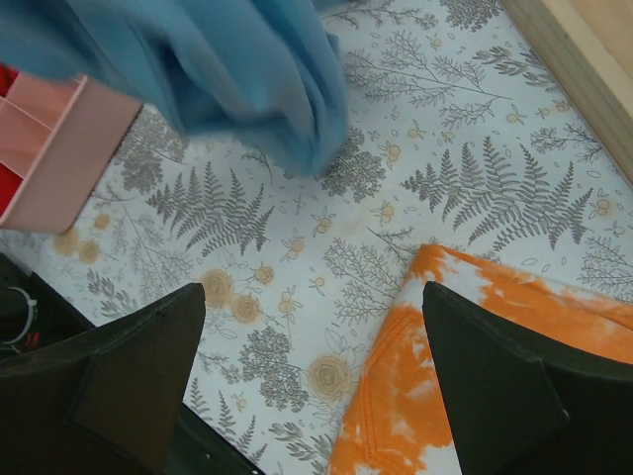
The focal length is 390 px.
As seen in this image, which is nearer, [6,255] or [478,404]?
[478,404]

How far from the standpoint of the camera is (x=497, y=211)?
34.1 cm

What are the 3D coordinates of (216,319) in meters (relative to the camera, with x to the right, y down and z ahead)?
(-0.103, 0.079, 0.397)

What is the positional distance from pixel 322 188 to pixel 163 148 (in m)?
0.202

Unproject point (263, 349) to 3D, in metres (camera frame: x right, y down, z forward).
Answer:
(-0.052, 0.105, 0.378)

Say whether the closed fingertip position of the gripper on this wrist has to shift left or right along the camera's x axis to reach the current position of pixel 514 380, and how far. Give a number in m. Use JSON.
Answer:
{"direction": "right", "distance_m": 0.043}

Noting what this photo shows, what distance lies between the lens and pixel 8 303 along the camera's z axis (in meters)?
0.428

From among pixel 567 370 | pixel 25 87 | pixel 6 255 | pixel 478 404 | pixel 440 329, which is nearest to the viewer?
pixel 567 370

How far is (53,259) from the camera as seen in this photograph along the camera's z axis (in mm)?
468

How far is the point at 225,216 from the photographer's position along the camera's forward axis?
41.4cm

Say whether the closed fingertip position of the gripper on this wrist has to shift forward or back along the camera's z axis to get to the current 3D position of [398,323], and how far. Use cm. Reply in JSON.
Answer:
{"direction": "forward", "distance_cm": 16.7}

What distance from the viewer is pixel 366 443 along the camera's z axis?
0.309 metres

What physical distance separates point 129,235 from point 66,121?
132 millimetres

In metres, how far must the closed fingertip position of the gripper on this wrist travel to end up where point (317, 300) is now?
0.225

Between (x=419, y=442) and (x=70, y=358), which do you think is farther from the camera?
(x=419, y=442)

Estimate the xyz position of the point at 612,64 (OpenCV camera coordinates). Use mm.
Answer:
(221, -132, 287)

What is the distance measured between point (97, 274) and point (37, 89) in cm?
23.2

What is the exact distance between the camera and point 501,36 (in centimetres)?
36.5

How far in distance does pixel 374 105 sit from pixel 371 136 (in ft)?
0.107

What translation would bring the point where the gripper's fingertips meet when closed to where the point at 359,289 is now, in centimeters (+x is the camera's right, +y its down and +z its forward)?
(4.1, 2.5, 21.3)

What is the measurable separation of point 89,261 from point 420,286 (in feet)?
1.240

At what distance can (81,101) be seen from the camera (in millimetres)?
392

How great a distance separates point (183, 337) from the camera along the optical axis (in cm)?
12.4

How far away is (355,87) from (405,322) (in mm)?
240

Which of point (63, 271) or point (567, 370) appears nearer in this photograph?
point (567, 370)

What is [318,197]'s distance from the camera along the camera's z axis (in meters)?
0.388

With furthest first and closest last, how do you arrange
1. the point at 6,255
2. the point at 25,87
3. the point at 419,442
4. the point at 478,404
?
the point at 6,255
the point at 25,87
the point at 419,442
the point at 478,404
